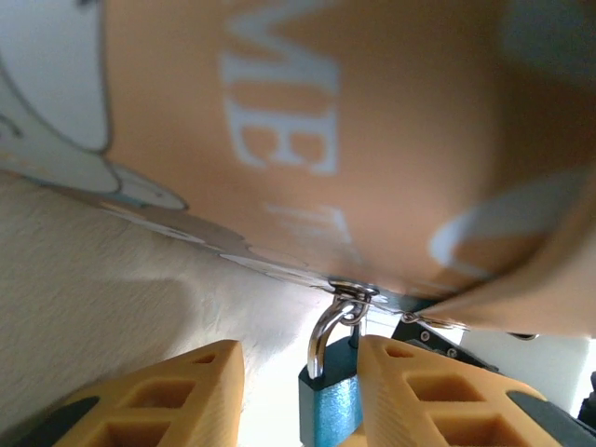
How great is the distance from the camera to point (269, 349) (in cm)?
17.5

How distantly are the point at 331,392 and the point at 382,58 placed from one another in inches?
3.61

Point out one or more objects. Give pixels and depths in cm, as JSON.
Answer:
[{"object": "tin", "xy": [372, 140], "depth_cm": 3.2}, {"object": "little blue padlock", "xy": [331, 410], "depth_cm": 9.9}]

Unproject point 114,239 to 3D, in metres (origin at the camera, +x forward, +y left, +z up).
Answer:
(0.069, 0.034, -0.004)

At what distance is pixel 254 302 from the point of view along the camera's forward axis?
144 millimetres

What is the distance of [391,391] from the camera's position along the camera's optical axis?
0.06 m

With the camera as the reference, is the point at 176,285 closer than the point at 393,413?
No

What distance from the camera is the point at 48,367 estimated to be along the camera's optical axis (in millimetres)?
60

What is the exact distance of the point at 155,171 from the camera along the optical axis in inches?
1.70

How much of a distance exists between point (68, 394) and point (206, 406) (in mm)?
27

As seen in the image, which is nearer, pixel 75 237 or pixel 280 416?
pixel 75 237

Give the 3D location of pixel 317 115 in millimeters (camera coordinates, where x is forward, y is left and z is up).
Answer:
(31, -2, 9)

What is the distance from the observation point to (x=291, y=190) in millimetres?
42

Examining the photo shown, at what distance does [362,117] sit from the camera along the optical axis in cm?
3.0

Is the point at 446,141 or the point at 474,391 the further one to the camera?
the point at 474,391

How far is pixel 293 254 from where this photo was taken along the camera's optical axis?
0.07m
